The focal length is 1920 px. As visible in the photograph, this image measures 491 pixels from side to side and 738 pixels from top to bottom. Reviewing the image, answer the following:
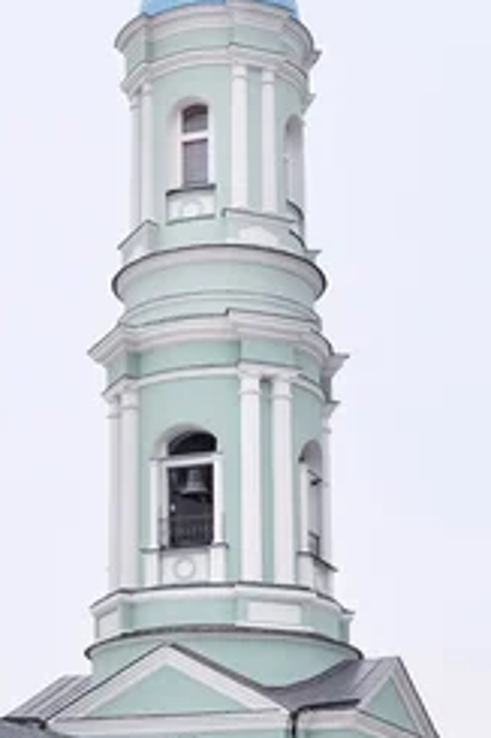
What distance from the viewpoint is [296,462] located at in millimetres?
43175

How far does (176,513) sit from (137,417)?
2.50 metres

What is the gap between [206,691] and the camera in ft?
132

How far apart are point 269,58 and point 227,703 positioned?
1533cm

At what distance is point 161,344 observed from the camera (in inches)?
1730

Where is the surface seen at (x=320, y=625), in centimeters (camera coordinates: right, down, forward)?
(170, 574, 4296)

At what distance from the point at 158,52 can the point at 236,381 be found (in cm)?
859

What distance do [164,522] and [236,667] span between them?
12.4 ft

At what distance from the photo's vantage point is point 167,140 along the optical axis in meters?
45.7

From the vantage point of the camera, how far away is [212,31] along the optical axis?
150ft

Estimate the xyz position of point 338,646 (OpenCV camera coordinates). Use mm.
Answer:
(2106, 6222, 43013)

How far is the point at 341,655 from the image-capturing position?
142 feet

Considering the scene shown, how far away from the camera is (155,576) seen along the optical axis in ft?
139

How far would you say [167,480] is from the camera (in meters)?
43.3

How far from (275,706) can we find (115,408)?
28.0 ft

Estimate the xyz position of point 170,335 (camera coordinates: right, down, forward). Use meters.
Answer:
(-1.71, -0.75, 43.72)

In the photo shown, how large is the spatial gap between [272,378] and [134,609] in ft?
19.8

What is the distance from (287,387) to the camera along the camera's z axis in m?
43.2
